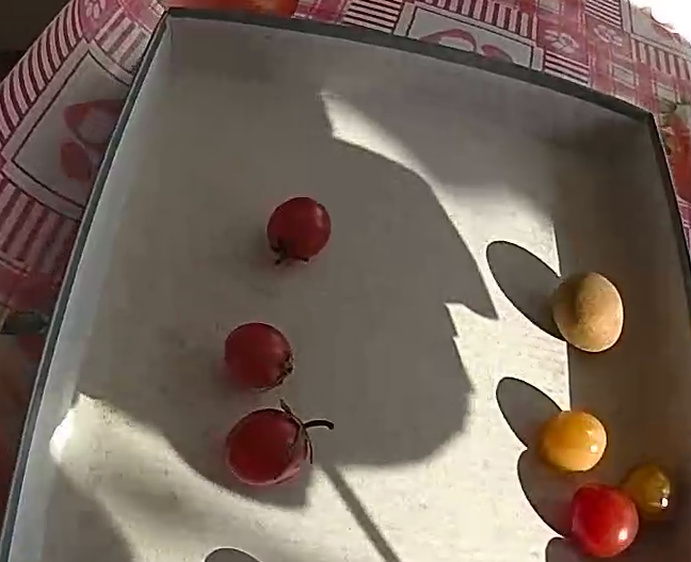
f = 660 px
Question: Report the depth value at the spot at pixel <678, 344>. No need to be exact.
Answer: 0.22 m, roughly.

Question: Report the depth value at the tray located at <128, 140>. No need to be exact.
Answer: 0.23 m, roughly.

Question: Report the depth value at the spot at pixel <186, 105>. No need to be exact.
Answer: 0.27 m, roughly.

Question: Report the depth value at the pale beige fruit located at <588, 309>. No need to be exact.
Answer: 0.22 m, roughly.

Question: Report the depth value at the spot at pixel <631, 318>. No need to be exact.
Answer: 0.25 m, roughly.

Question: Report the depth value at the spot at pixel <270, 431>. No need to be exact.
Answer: 0.18 m, roughly.

